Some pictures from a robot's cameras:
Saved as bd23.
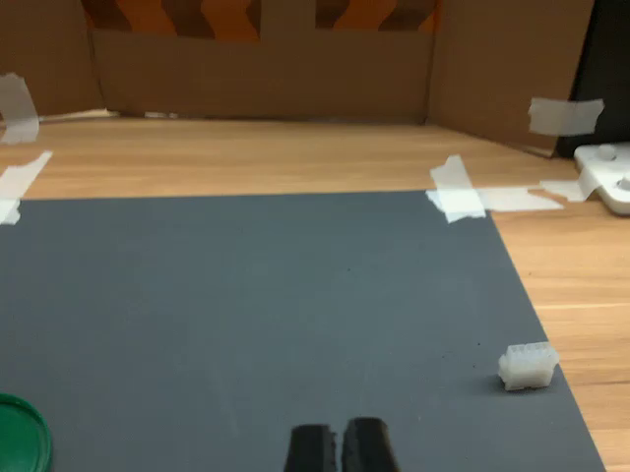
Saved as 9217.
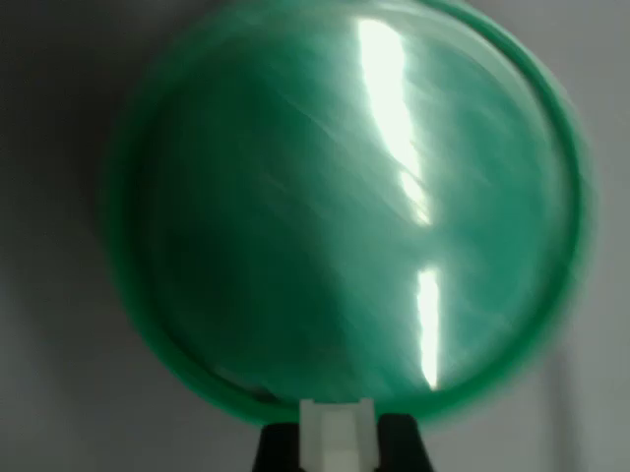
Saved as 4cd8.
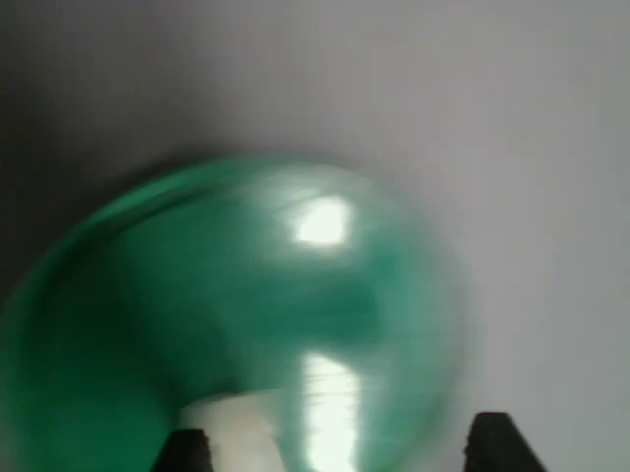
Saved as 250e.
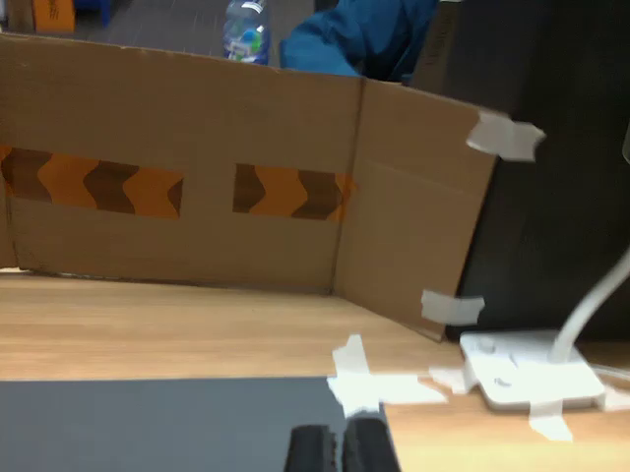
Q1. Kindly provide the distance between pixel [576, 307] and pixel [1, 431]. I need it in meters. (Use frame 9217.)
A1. approx 0.131 metres

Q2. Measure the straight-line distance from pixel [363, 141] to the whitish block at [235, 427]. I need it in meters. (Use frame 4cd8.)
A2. About 0.075 metres, straight-line.

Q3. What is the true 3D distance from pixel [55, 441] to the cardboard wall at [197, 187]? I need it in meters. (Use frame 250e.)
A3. Estimated: 0.233 metres.

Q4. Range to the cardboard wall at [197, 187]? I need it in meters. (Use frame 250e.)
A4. Estimated at 0.539 metres.

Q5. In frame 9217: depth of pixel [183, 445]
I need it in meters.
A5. Roughly 0.141 metres from the viewpoint.

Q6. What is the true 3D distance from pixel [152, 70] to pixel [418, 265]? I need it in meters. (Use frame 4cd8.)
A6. Around 0.074 metres.

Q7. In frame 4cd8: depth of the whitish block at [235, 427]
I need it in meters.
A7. It's roughly 0.145 metres from the lens.

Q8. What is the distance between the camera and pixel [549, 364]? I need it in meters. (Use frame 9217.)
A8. 0.134 metres, roughly.

